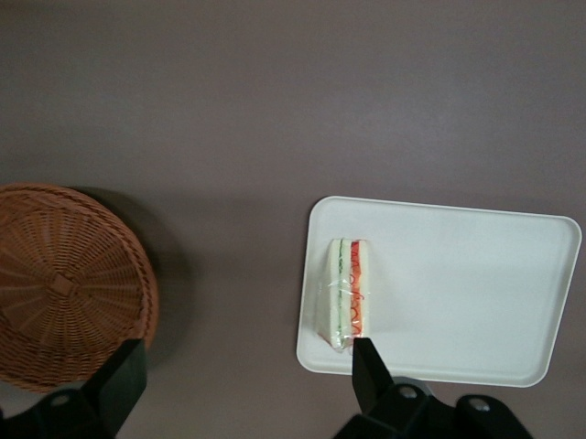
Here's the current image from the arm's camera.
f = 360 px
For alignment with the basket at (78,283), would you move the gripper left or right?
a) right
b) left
b
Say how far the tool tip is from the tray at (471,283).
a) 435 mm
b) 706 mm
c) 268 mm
a
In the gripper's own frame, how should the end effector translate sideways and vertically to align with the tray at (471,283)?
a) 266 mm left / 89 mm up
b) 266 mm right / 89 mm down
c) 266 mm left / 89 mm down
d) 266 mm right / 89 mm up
b
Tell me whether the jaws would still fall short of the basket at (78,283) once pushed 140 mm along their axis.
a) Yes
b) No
a
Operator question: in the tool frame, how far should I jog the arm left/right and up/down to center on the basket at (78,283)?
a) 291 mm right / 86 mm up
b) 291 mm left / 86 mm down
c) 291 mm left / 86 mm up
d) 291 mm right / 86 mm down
b
